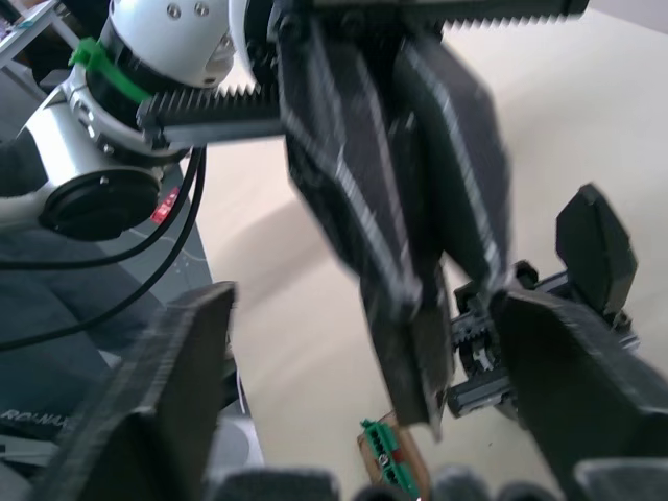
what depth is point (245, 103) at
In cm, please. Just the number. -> 11.4
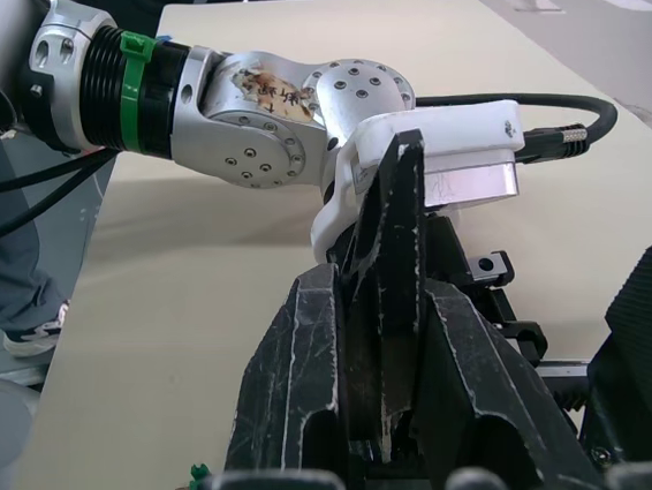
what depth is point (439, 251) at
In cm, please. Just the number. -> 16.2
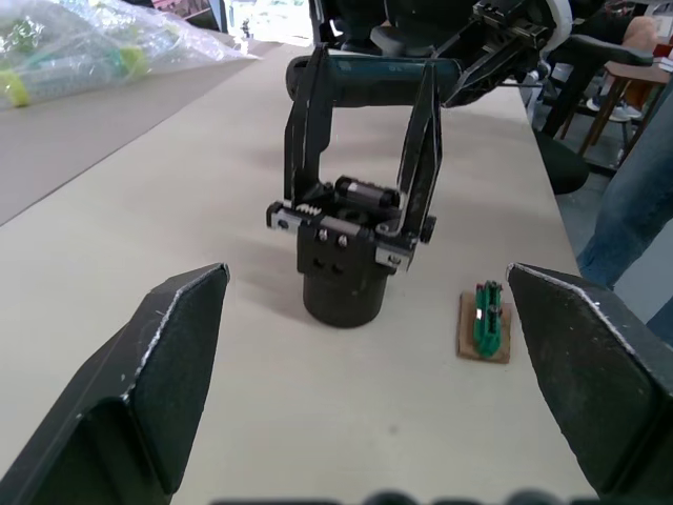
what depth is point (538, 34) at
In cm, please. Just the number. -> 29.6
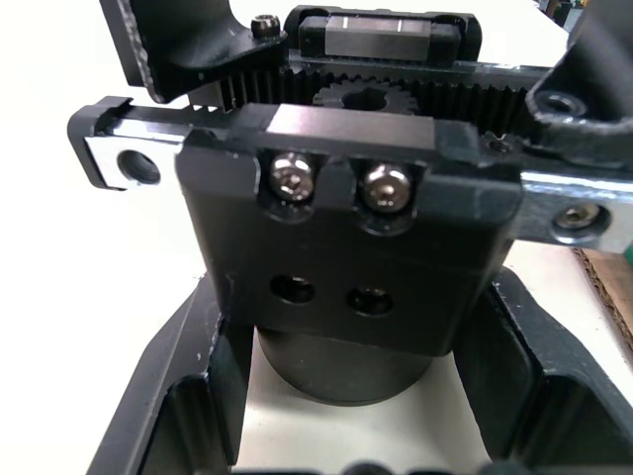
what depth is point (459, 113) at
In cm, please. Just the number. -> 6.4
